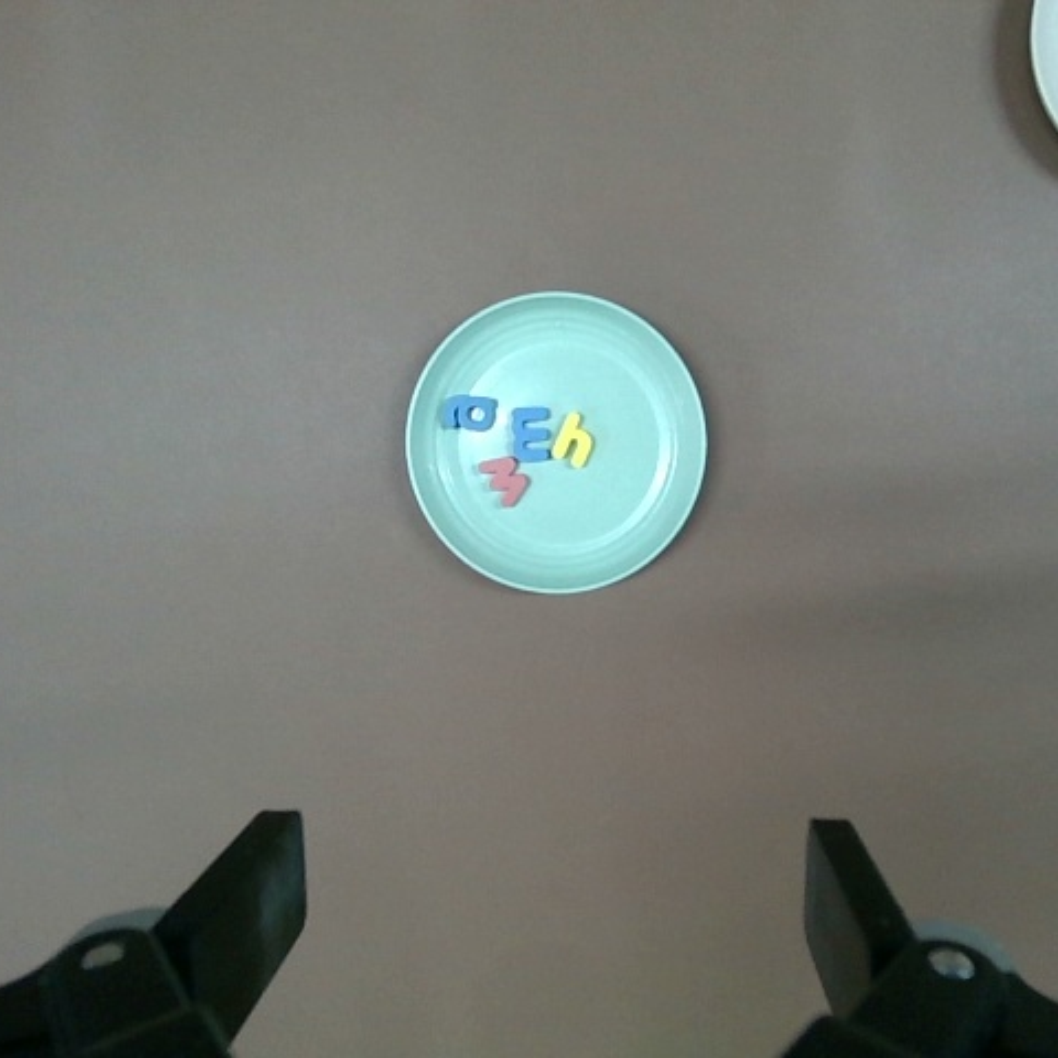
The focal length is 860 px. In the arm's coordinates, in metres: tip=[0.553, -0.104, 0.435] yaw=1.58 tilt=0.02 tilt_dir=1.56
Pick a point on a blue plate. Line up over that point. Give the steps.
Blue plate: pixel (556, 391)
Going straight down, the gripper lands at: (582, 574)
Offset right in the image ≈ -0.015 m
Offset up in the image ≈ 0.125 m
Image right, in the arm's axes = (cos(yaw), sin(yaw)) = (cos(1.58), sin(1.58)) = (-0.009, 1.000)
Image up, in the arm's axes = (-sin(yaw), cos(yaw)) = (-1.000, -0.009)
Move = offset right × image right + offset up × image up = -0.015 × (-0.009, 1.000) + 0.125 × (-1.000, -0.009) = (-0.125, -0.016) m
Target = tip + move = (0.553, -0.104) + (-0.125, -0.016) = (0.428, -0.120) m
Length of the move = √((-0.125)² + (-0.016)²) = 0.126 m
Already lined up (within 0.02 m)? 0.126 ≥ 0.02, so no
